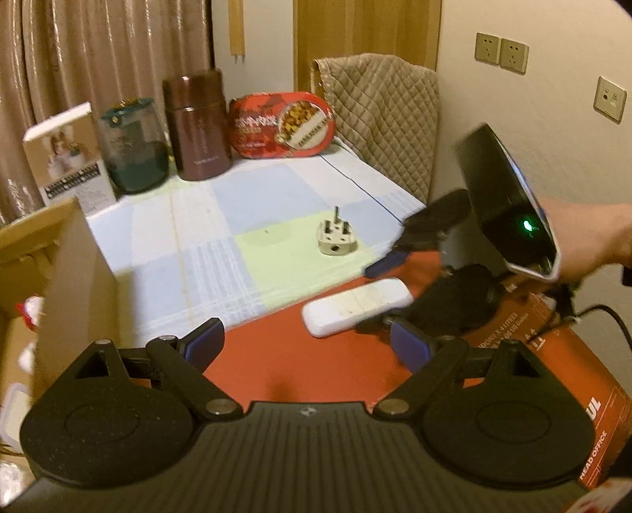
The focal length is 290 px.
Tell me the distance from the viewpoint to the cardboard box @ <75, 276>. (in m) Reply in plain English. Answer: That's 0.193 m.
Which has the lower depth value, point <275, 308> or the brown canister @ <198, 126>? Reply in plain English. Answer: Point <275, 308> is closer.
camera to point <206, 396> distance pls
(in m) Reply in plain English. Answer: About 0.064 m from the camera.
